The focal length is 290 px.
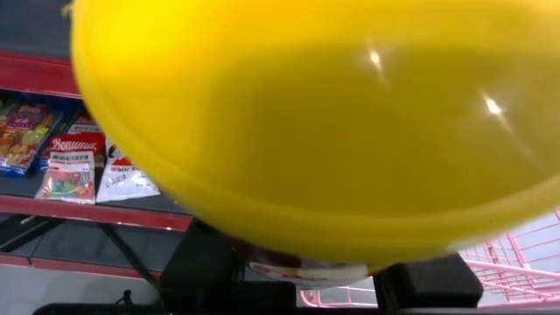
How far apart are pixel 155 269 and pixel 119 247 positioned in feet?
0.488

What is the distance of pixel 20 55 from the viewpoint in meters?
0.306

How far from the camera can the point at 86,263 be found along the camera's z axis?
3.112 ft

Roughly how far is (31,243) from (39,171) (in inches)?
18.96

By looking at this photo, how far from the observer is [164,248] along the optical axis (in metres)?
0.986

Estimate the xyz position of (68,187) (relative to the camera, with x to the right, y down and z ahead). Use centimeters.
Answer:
(-47.1, 6.5, 64.6)

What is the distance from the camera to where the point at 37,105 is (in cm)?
73.1

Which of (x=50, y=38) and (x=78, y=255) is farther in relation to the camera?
(x=78, y=255)

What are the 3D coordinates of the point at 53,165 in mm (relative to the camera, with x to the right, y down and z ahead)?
(-511, 16, 654)

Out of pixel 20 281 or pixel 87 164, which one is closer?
pixel 87 164

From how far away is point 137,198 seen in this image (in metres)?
0.656

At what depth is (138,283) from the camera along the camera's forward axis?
39.55 inches

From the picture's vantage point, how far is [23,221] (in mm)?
952

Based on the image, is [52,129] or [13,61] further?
[52,129]

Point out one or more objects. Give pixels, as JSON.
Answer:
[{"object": "cylindrical yellow-lidded can", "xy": [305, 131]}, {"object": "pink wire cart", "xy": [516, 262]}]

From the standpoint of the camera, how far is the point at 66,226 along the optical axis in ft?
3.274

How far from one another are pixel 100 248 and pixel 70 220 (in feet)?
0.509

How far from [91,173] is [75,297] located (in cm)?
62.3
